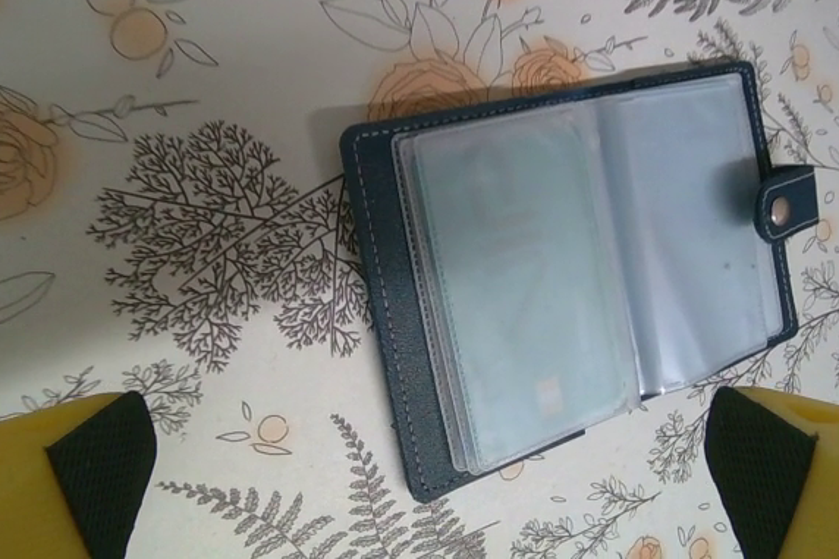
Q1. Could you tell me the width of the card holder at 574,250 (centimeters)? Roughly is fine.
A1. About 10 cm.

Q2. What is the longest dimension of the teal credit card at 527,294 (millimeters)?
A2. Somewhere around 93 mm.

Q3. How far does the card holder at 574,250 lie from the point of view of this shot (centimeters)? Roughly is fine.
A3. Around 17 cm.

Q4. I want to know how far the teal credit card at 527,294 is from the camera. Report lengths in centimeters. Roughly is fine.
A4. Close to 16 cm.

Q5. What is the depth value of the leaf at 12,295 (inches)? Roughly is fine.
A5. 5 in from the camera.

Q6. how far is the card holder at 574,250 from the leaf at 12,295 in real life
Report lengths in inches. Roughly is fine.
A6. Close to 6 in.

